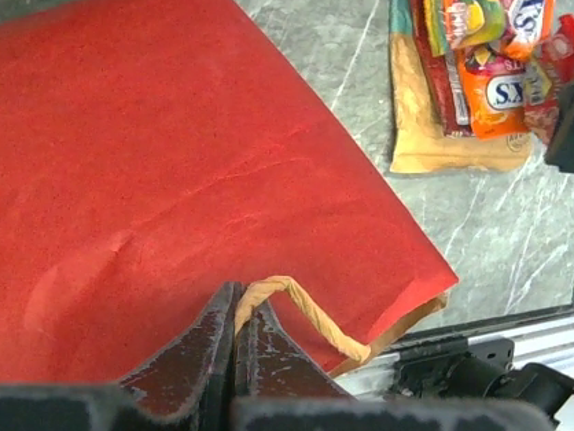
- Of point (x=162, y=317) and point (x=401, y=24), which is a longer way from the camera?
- Point (x=401, y=24).
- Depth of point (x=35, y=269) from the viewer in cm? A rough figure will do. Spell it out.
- Eighteen centimetres.
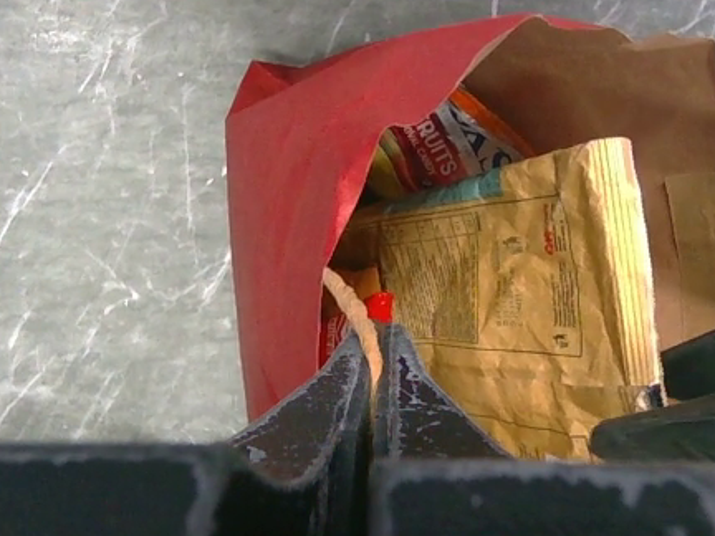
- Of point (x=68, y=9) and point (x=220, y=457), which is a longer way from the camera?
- Point (x=68, y=9).
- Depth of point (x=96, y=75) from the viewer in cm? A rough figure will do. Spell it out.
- Forty-four centimetres.
